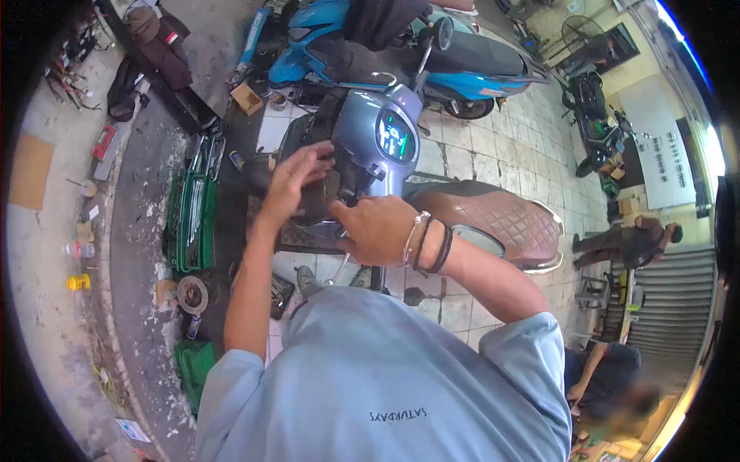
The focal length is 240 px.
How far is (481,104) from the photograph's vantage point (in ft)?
4.901

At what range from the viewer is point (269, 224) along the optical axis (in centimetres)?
34.5

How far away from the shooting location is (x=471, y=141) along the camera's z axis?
1848 millimetres

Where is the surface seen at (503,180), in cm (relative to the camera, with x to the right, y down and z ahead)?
(120.1, -43.7, 189.7)

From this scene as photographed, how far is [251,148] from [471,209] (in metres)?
1.435

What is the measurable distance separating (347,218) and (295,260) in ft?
4.052

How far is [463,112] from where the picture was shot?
150.8cm

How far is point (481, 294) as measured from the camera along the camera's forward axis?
26.6cm

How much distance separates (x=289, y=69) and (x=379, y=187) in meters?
1.345

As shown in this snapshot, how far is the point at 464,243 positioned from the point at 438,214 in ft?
2.051

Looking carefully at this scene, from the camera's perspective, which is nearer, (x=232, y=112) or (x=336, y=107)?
(x=336, y=107)

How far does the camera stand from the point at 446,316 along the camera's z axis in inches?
65.62

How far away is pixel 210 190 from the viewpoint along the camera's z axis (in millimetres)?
1175

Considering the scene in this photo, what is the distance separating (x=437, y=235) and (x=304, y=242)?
1.239 metres

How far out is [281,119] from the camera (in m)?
1.476

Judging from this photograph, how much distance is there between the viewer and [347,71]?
1.232 metres

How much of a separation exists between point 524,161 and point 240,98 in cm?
264.5

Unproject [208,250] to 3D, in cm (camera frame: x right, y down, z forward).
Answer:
(-98.1, 13.1, 118.0)

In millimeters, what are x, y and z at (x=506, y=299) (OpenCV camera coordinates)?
(172, 91, 260)
